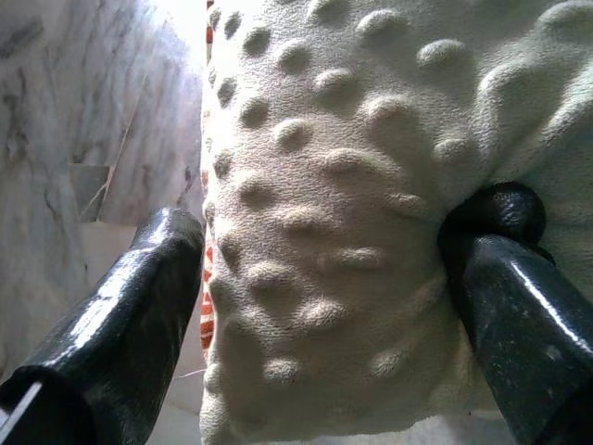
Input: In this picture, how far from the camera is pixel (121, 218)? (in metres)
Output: Approx. 0.609 metres
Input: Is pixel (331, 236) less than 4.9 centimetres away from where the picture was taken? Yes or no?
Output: No
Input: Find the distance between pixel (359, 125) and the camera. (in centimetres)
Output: Approx. 9.0 centimetres
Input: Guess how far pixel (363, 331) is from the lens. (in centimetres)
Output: Approx. 8.7 centimetres
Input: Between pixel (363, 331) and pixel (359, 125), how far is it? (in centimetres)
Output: Approx. 4.8 centimetres
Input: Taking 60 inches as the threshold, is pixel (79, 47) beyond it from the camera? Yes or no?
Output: No
